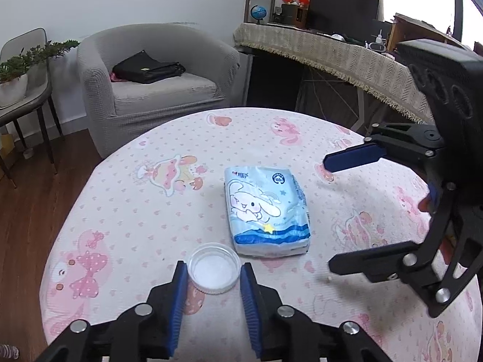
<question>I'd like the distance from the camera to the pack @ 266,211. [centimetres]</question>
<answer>15.0 centimetres</answer>
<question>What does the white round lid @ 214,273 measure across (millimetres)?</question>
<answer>32 millimetres</answer>
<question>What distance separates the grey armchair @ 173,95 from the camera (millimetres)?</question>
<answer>822 millimetres</answer>
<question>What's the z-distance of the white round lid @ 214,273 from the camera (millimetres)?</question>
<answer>129 millimetres</answer>
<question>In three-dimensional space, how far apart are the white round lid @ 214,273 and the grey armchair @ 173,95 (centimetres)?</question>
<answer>88.1 centimetres</answer>
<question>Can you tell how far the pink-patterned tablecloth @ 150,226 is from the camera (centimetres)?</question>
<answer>15.2 centimetres</answer>
